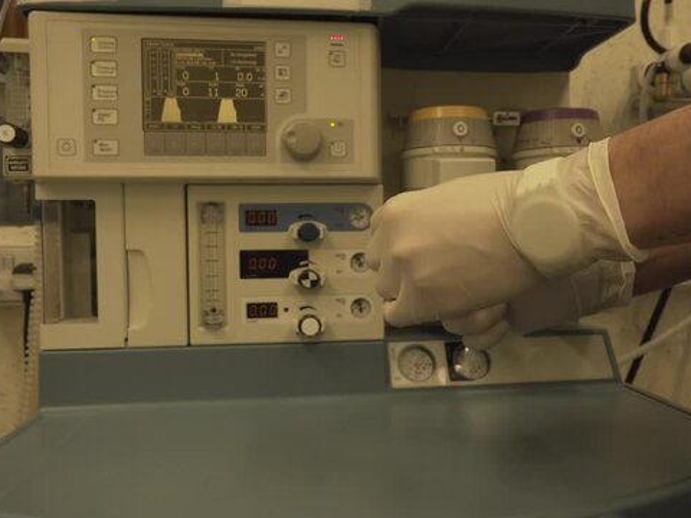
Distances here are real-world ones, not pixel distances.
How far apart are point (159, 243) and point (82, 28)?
0.95 feet

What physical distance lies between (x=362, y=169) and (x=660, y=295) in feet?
2.67

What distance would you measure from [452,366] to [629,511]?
1.32 feet

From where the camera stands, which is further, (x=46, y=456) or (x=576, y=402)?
(x=576, y=402)

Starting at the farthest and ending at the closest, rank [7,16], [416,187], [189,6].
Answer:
[7,16] → [416,187] → [189,6]

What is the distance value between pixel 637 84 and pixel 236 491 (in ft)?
3.84

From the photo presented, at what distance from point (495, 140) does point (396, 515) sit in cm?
73

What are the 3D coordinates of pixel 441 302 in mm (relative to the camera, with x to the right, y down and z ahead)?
(98, 45, 631)

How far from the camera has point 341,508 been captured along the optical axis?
524mm

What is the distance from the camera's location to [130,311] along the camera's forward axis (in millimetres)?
877

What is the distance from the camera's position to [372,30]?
85 cm

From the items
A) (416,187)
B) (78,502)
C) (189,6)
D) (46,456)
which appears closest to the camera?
(78,502)

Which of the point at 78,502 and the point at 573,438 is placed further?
the point at 573,438

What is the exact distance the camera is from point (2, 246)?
1179mm

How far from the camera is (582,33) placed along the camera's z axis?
0.98 m

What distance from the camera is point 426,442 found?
0.69m

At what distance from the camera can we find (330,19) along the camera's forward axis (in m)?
0.85

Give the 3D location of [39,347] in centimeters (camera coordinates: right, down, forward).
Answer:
(-42, 12, 87)

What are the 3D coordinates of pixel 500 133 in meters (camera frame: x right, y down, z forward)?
(0.28, -0.22, 1.10)

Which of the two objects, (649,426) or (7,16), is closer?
(649,426)

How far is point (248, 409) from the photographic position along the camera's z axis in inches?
33.2

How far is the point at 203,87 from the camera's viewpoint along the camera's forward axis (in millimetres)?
825

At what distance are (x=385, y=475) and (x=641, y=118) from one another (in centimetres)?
99
